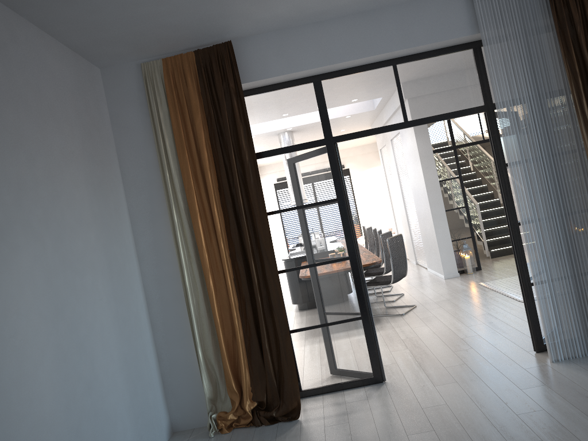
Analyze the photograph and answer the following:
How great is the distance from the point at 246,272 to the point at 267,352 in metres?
0.65

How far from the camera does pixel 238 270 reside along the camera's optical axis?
161 inches

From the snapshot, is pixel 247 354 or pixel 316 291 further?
pixel 316 291

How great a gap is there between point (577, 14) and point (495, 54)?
668 mm

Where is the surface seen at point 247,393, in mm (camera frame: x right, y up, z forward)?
(-367, -1476, 4043)

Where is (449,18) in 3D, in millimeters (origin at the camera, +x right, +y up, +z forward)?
(1265, 1535, 4145)

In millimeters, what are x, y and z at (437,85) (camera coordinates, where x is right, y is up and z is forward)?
(1233, 1045, 4362)

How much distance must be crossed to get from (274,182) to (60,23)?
6.55ft

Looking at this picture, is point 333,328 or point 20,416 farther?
point 333,328

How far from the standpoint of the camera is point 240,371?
13.5 feet

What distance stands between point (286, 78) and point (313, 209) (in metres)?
1.14

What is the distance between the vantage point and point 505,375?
13.0 ft

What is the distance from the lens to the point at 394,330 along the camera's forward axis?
5.94m

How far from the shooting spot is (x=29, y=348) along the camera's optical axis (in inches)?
98.4

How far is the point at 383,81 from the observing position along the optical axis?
438cm

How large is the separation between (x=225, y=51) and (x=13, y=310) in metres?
2.55

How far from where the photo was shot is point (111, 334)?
3.44 metres

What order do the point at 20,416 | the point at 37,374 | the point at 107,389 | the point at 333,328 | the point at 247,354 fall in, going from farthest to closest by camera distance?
1. the point at 333,328
2. the point at 247,354
3. the point at 107,389
4. the point at 37,374
5. the point at 20,416

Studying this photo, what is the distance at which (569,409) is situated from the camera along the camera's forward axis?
3235mm

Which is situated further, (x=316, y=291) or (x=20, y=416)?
(x=316, y=291)

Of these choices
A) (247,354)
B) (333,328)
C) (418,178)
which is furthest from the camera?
(418,178)

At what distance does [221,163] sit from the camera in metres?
4.10

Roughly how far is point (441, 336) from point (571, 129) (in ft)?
8.03
